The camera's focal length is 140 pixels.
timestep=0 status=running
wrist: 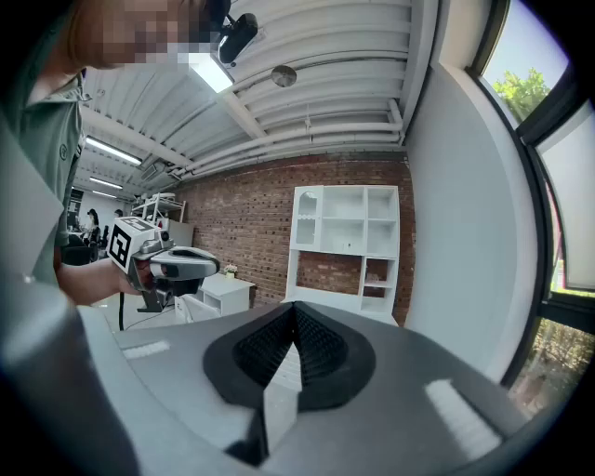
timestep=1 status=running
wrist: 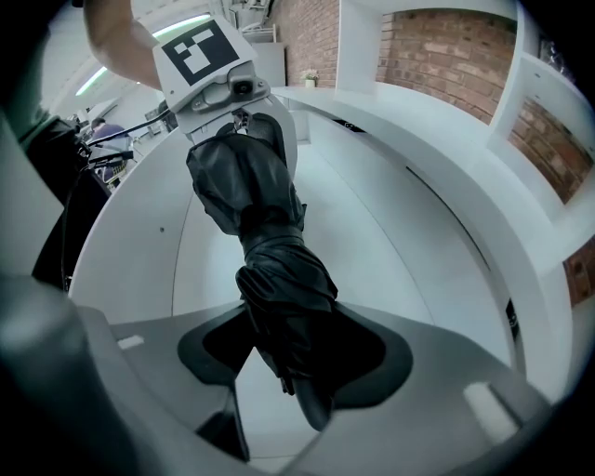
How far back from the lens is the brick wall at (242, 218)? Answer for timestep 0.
Around 2.07 m.
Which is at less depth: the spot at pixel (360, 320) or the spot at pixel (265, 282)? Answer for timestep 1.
The spot at pixel (360, 320), I think.
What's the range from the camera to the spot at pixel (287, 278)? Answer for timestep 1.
It's about 0.10 m away.
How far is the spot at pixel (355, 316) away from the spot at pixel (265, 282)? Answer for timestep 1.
0.06 m or so.
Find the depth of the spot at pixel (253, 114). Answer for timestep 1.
That's 0.12 m.
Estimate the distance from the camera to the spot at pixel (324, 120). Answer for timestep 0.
Looks like 1.51 m.
